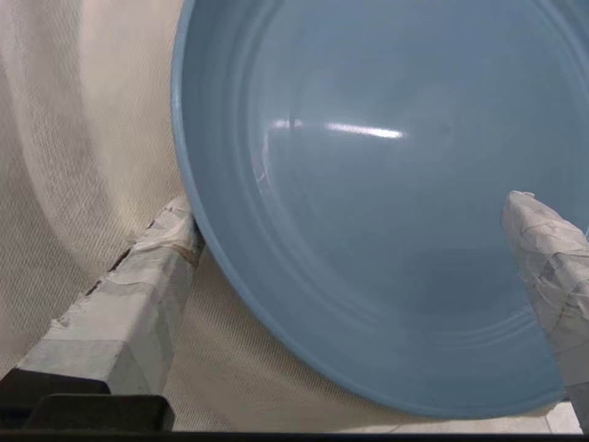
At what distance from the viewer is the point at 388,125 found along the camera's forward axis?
5.64 inches

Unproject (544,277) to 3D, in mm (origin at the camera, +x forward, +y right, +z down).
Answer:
(91, 60, 14)

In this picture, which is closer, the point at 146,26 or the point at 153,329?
the point at 153,329

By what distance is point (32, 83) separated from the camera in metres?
0.11

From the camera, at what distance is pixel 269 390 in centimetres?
12.7

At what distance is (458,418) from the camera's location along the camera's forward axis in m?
0.11

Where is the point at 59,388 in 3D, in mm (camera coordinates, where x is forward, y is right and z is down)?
(66, -38, 27)

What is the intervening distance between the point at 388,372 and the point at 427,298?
31 millimetres

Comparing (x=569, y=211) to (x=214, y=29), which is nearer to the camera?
(x=214, y=29)

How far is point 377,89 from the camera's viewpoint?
143mm

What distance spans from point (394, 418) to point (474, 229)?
0.242ft

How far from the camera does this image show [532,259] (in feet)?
0.32

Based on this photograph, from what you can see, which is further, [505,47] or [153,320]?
[505,47]

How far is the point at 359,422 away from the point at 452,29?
0.15 meters

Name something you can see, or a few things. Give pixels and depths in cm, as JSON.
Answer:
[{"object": "plate", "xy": [421, 141], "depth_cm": 14.5}]

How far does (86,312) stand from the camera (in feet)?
0.26

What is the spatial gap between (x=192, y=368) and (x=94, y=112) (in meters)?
0.08

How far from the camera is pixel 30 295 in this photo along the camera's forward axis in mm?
114
